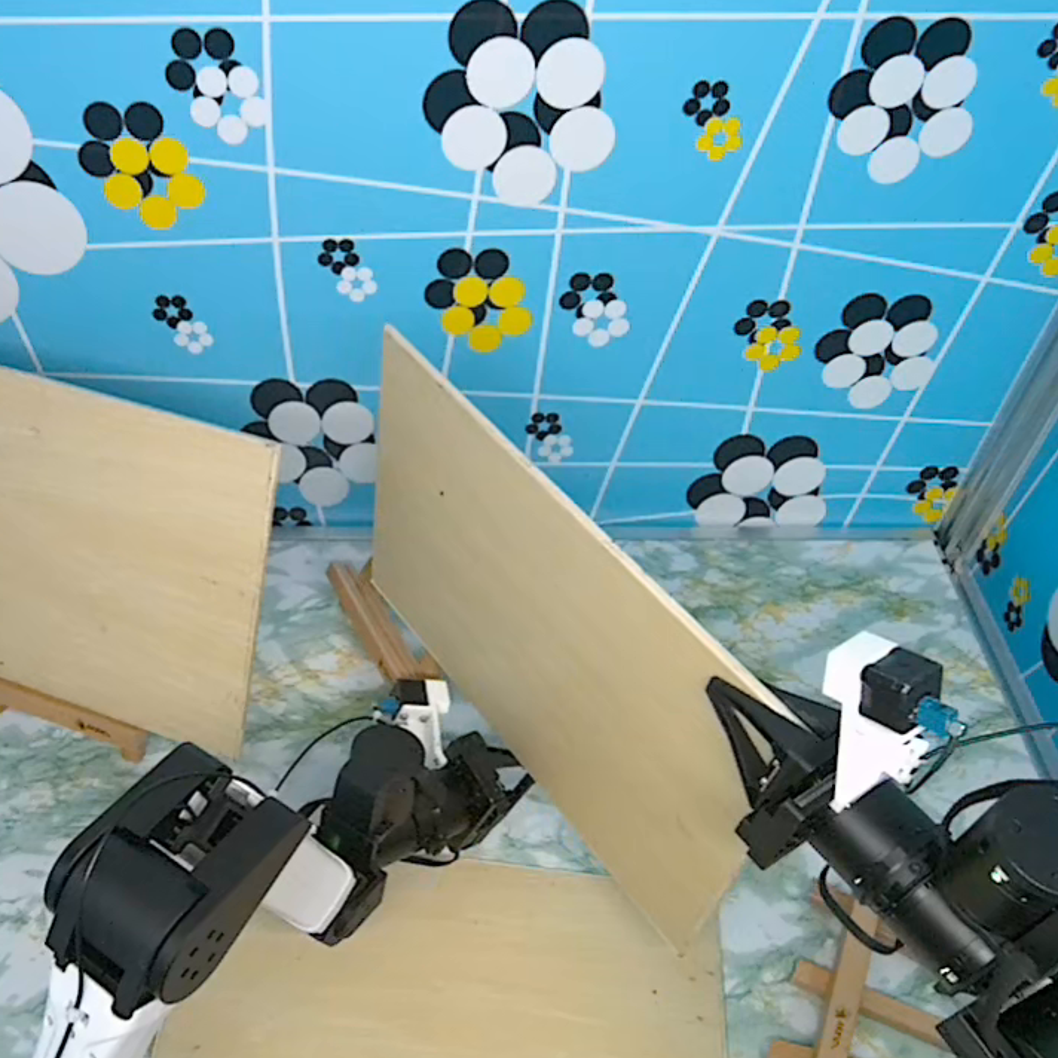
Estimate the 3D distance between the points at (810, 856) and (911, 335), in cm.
52.0
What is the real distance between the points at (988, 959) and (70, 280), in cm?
91.1
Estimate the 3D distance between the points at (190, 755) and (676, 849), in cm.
34.9
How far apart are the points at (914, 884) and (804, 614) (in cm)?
62.0
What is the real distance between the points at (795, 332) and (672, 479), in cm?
19.9
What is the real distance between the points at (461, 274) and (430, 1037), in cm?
68.5
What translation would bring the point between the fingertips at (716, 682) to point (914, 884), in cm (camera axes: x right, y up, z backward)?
7.7, -10.2, 8.6
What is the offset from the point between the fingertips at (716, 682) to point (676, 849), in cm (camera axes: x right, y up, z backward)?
0.4, -12.0, -10.0
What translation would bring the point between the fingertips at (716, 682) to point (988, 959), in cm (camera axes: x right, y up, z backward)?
10.1, -13.4, 11.2
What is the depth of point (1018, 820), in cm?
50.3
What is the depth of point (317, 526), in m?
1.274
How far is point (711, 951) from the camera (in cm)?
92.3
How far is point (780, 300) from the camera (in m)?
1.052
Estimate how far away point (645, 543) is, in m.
1.216
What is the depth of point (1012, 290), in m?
1.025
